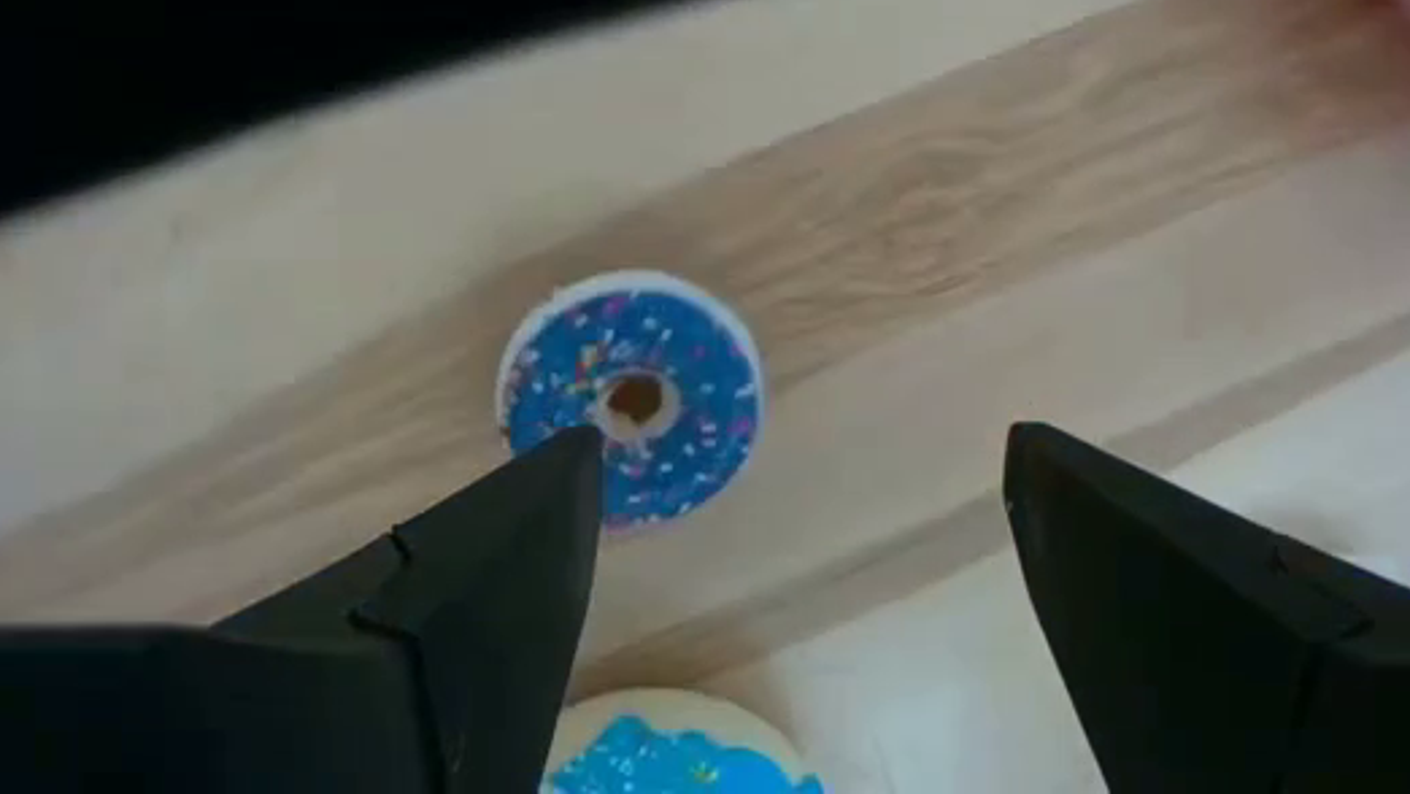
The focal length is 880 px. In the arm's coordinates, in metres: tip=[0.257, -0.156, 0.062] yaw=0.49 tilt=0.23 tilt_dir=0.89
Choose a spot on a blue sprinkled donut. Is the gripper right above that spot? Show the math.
Blue sprinkled donut: pixel (633, 349)
Spot straight below the gripper: (724, 339)
Gap right in the picture ≈ -0.017 m
Gap up in the picture ≈ -0.002 m
Picture right, in the arm's axes = (cos(yaw), sin(yaw)) = (cos(0.49), sin(0.49)) = (0.882, 0.471)
Picture up, in the arm's axes = (-sin(yaw), cos(yaw)) = (-0.471, 0.882)
Move = gap right × picture right + gap up × picture up = -0.017 × (0.882, 0.471) + (-0.002) × (-0.471, 0.882) = (-0.014, -0.010) m
New position = tip + move = (0.257, -0.156) + (-0.014, -0.010) = (0.243, -0.166) m
Distance to move = √((-0.014)² + (-0.010)²) = 0.017 m
Lined up (within 0.02 m)? 0.017 < 0.02, so yes
